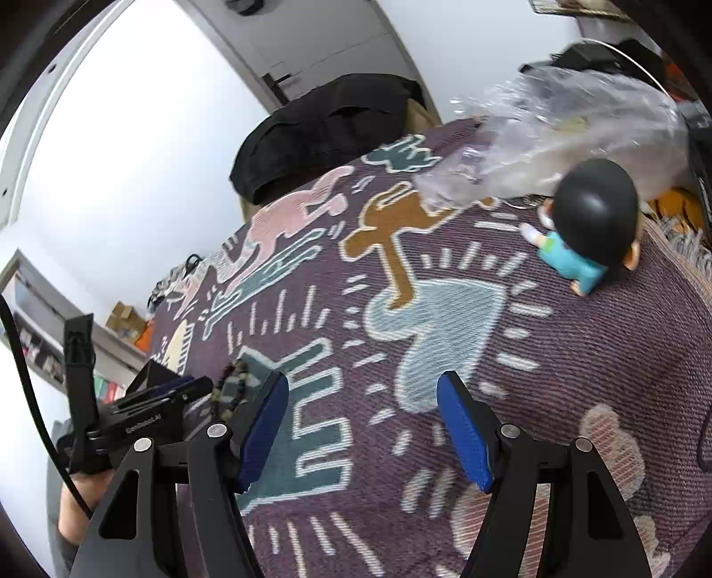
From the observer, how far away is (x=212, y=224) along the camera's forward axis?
1.638 meters

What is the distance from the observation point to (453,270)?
21.3cm

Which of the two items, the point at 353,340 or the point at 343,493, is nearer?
the point at 343,493

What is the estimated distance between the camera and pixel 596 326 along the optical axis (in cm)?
12.7

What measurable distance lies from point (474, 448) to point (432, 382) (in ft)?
0.321

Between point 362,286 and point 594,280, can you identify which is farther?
point 362,286

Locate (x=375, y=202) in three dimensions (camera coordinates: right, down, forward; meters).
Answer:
(0.019, -0.133, 0.333)

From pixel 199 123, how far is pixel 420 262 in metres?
1.711

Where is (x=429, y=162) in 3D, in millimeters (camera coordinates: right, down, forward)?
(95, -199, 336)

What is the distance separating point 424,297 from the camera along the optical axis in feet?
0.700

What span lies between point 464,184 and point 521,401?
0.170 meters

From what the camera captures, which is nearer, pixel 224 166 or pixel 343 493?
pixel 343 493

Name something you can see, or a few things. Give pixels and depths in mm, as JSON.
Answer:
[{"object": "small figurine", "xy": [588, 231], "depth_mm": 104}]

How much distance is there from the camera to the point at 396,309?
0.725 feet

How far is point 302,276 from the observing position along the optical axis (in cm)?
31.6

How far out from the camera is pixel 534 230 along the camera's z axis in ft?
0.589

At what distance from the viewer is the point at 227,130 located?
123.3 centimetres

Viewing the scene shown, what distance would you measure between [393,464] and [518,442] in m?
0.101
